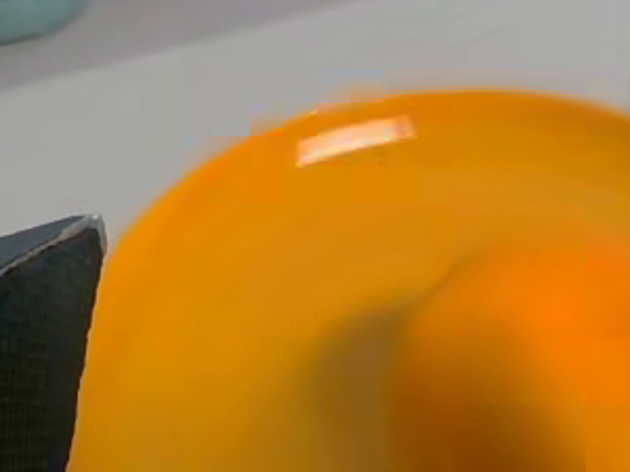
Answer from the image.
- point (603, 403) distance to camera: 15.1 centimeters
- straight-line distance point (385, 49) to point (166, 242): 14.3 centimeters
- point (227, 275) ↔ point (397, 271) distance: 4.9 centimeters
